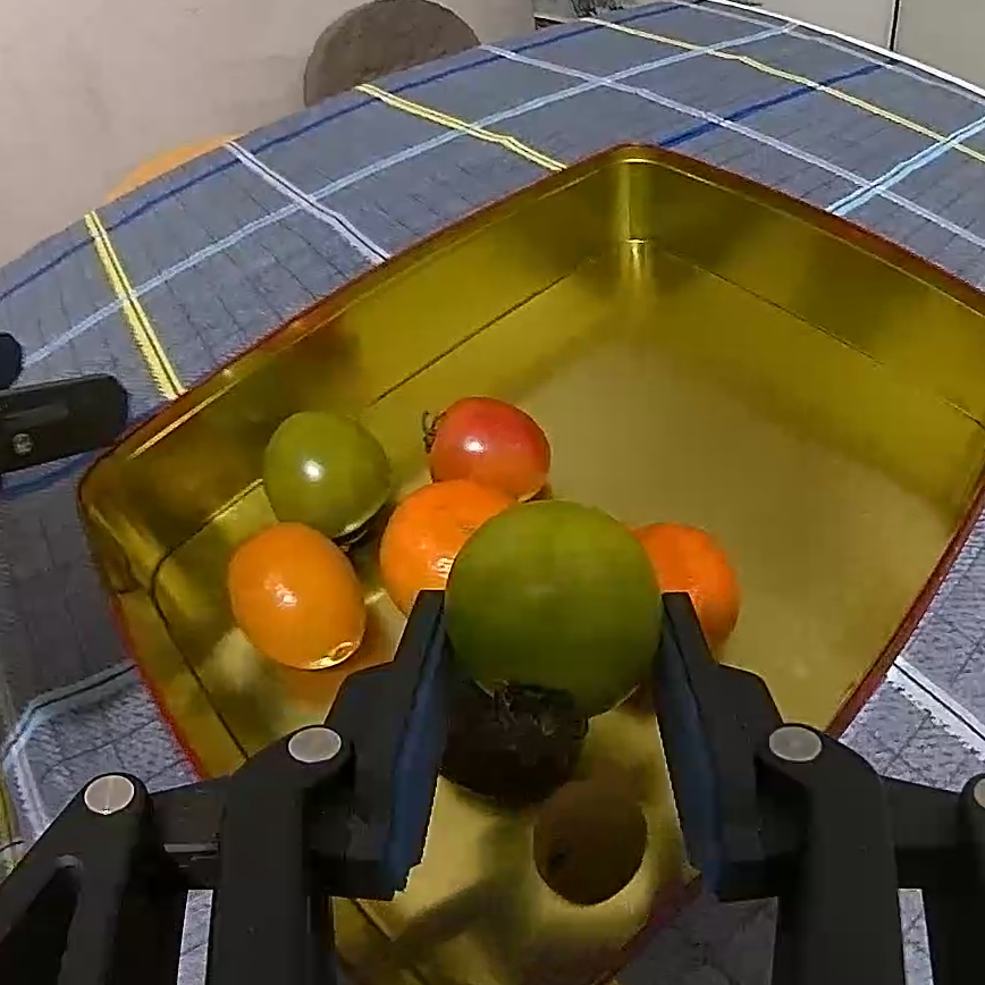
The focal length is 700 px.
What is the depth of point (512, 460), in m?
0.19
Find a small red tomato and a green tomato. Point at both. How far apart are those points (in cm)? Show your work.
Small red tomato: at (489, 443), depth ≈ 18.8 cm
Green tomato: at (326, 468), depth ≈ 18.0 cm
Difference in the image plane ≈ 4.4 cm
Depth difference = 18.8 − 18.0 = 0.8 cm
Straight-line distance = √(difference in the image plane² + depth difference²) = √(4.4² + 0.8²) = 4.5 cm
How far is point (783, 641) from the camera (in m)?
0.17
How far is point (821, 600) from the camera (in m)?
0.18
